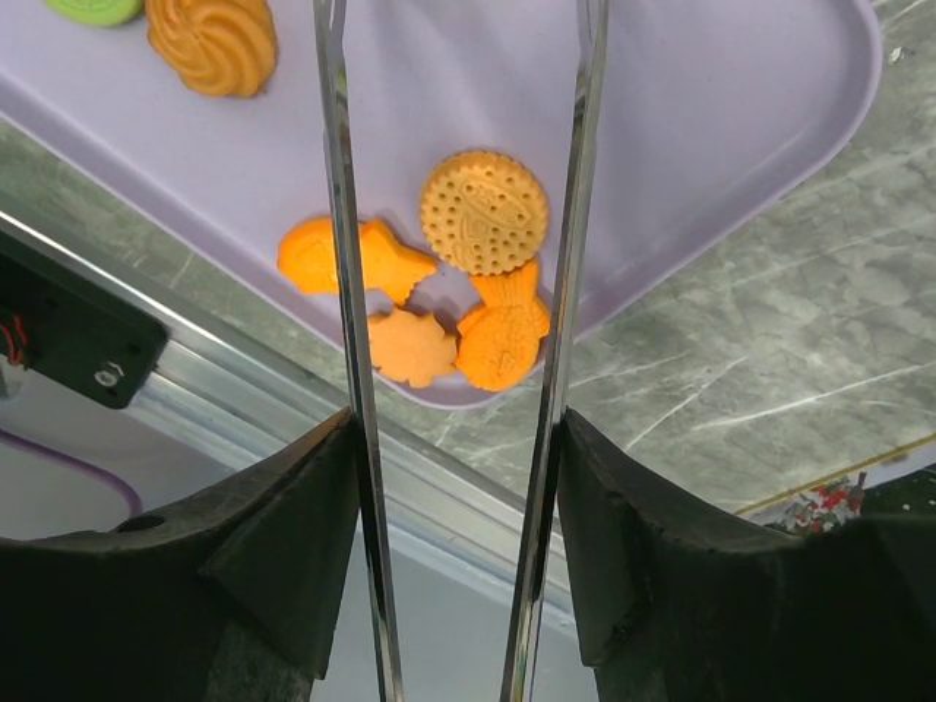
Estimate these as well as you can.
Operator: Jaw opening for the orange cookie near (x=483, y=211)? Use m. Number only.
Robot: 0.047
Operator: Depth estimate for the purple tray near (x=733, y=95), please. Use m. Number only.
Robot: 0.188
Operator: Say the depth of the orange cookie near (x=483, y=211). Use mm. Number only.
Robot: 211
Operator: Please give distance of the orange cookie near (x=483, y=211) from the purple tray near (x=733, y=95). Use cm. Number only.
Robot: 9.2
